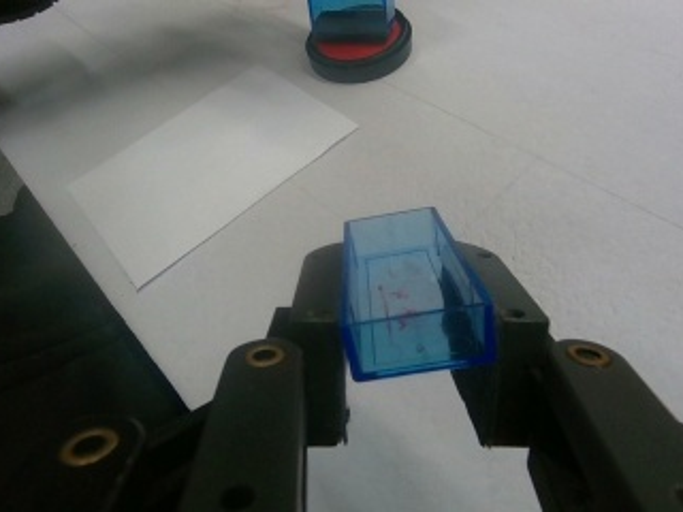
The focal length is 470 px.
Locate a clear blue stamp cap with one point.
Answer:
[415,293]

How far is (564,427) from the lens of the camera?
0.200ft

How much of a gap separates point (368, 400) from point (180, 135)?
0.205 metres

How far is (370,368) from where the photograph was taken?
0.248 ft

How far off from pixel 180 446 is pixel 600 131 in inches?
9.79

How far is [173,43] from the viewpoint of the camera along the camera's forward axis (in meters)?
0.356

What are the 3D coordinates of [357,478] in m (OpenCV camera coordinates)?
(0.006, 0.080, 0.167)

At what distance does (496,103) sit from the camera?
259 mm

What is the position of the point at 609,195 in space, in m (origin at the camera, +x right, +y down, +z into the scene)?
(0.126, -0.029, 0.213)

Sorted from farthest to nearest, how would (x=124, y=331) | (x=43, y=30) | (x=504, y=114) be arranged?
1. (x=43, y=30)
2. (x=504, y=114)
3. (x=124, y=331)

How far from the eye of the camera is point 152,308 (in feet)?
0.735

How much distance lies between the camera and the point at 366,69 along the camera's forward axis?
282 mm

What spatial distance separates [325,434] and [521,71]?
26.1 centimetres

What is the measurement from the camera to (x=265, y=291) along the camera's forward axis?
0.714 feet

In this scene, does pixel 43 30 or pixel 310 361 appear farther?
pixel 43 30

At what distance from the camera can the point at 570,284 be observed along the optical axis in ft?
0.630

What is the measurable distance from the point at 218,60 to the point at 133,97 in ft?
0.211

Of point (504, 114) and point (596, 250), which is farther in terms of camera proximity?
point (504, 114)
